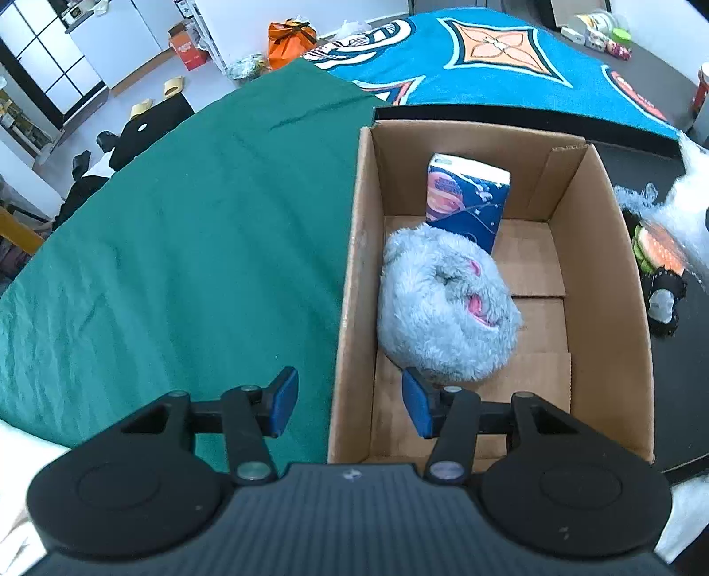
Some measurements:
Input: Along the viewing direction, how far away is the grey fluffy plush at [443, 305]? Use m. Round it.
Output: 0.16 m.
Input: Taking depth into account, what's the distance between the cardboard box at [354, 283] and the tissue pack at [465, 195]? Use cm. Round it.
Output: About 10 cm, straight-line.
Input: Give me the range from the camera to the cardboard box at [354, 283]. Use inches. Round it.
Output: 6 in from the camera.
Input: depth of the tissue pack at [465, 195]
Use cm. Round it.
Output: It's 19 cm away.
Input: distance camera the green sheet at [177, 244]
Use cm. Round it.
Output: The depth is 32 cm.
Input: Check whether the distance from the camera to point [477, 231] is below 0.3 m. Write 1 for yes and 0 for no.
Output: 1
